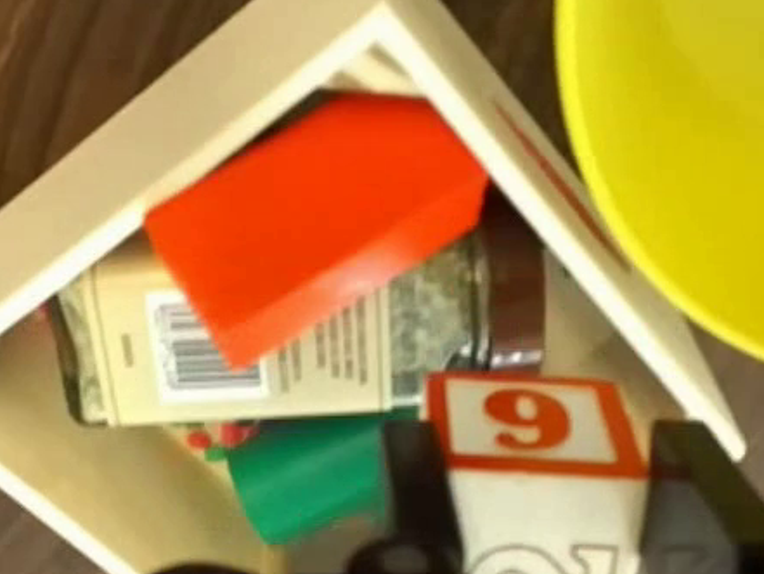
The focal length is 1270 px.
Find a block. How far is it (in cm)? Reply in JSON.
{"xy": [321, 214], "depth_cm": 23.8}
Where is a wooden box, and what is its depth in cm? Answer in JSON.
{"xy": [350, 28], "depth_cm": 22.2}
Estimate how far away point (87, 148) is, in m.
0.292
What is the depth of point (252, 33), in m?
0.264
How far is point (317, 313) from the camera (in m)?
0.251
